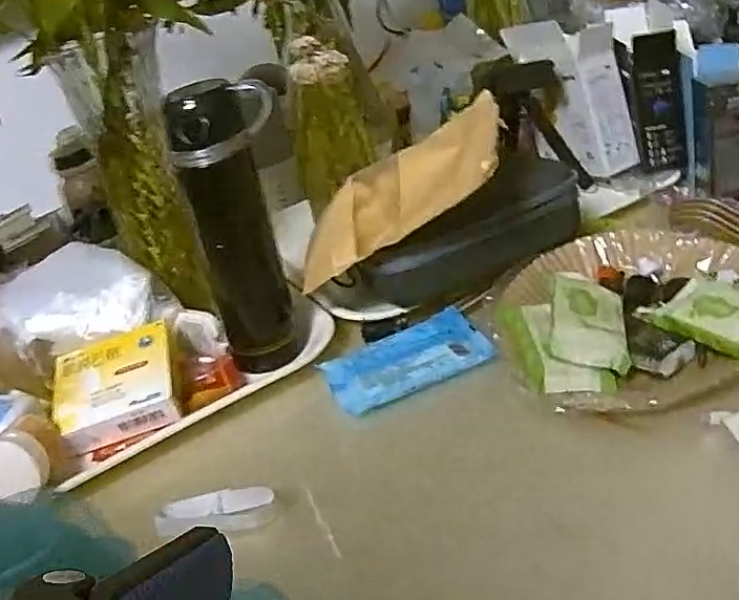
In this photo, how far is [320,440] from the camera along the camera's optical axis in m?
0.581

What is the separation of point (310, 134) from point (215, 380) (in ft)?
1.026

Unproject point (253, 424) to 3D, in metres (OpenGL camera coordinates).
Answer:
(-0.092, -0.096, -0.612)

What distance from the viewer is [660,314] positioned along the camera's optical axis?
58.7 centimetres

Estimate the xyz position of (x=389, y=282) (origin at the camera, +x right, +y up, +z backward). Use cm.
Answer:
(1.7, 1.4, -65.8)

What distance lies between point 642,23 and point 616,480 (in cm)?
51.9

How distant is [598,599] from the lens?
1.325ft

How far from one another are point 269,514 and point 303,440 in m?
0.077

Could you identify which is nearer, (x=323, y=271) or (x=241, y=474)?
(x=241, y=474)

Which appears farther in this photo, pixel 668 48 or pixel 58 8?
pixel 668 48

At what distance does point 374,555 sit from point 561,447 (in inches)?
5.79

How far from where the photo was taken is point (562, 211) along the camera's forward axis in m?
0.684

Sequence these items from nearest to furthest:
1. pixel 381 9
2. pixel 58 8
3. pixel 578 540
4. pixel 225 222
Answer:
pixel 578 540 → pixel 58 8 → pixel 225 222 → pixel 381 9

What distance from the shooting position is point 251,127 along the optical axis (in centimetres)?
59.4

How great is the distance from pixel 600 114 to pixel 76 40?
0.531 meters

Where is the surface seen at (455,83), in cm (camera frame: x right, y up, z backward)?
(8.9, 23.8, -84.2)

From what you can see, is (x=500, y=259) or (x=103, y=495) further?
(x=500, y=259)

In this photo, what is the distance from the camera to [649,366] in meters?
0.541

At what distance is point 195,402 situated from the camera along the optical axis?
637 mm

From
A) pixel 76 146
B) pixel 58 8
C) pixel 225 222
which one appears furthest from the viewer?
pixel 76 146

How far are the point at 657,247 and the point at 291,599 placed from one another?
43.4 cm

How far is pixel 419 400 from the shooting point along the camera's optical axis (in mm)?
595

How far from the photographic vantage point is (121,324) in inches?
27.13
